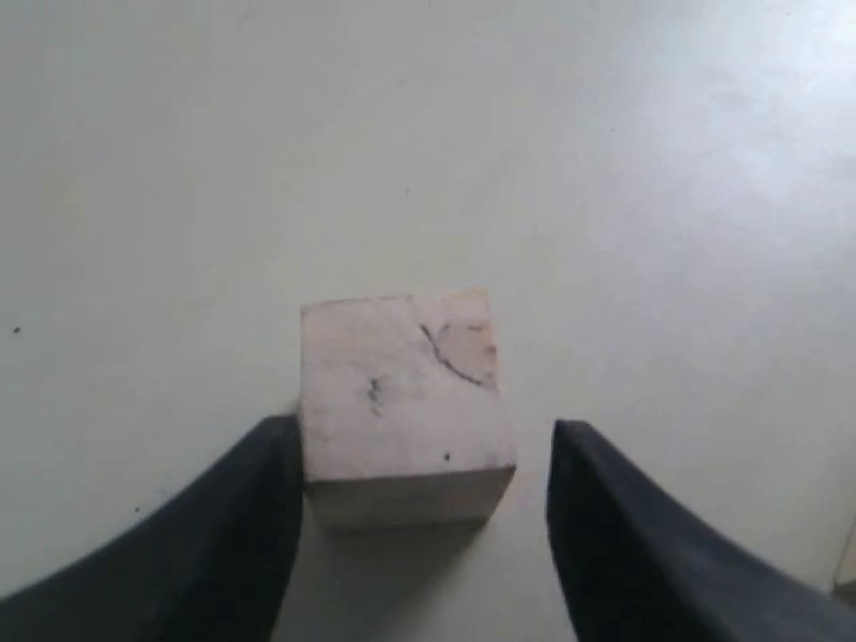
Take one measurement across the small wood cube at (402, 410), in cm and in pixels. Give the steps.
Real span ≈ 3.4 cm
Edge pixels: (302, 418), (502, 403)
Span in the image = √((502 − 302)² + (418 − 403)²) = 201 px
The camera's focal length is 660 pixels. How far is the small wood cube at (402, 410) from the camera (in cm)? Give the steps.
Depth = focal length × real span / span in the image = 660 × 3.4 / 201 = 11.2 cm
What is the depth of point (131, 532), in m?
0.078
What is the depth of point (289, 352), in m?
0.171
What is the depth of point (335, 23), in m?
0.247
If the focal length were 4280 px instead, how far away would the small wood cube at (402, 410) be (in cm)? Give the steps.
Depth = focal length × real span / span in the image = 4280 × 3.4 / 201 = 72.4 cm
